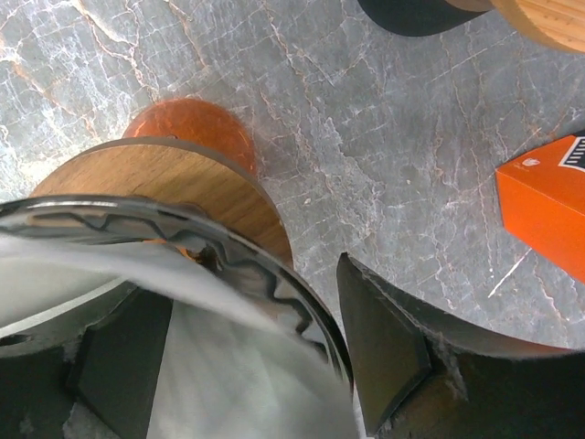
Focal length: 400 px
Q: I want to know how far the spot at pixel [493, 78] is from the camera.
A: ~0.271 meters
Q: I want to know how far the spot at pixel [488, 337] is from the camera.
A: ~0.077 meters
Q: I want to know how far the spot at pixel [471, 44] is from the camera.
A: ~0.260 meters
